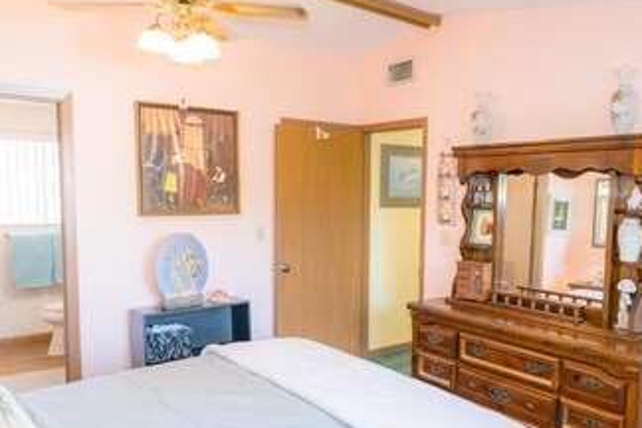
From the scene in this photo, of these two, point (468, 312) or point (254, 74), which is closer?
point (468, 312)

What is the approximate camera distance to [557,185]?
3071mm

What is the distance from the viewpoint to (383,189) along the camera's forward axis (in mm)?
5143

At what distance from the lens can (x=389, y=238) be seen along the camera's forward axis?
5199 mm

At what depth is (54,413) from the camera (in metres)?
2.24

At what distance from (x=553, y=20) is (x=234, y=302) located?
2.75 m

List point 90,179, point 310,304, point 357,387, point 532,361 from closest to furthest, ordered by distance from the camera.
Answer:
point 357,387 → point 532,361 → point 90,179 → point 310,304

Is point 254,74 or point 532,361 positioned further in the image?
point 254,74

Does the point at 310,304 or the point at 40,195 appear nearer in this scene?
the point at 310,304

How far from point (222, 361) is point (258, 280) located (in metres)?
1.78

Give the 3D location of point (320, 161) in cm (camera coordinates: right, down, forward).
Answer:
(2, -40, 466)

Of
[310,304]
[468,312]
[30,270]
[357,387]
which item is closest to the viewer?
[357,387]

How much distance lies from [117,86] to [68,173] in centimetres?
62

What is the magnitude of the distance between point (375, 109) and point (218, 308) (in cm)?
192

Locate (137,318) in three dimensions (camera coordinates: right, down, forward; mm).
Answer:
(-1127, 672, 3994)

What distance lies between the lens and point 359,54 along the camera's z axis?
15.7ft

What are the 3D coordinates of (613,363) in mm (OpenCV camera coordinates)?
(1323, 679, 2444)

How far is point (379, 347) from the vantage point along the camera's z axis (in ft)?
17.3

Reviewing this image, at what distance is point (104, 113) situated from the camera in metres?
3.98

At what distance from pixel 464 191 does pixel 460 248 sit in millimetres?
412

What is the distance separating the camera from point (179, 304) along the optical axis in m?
4.10

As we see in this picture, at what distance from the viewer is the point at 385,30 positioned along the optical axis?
4251mm

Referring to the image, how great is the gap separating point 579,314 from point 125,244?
286 centimetres
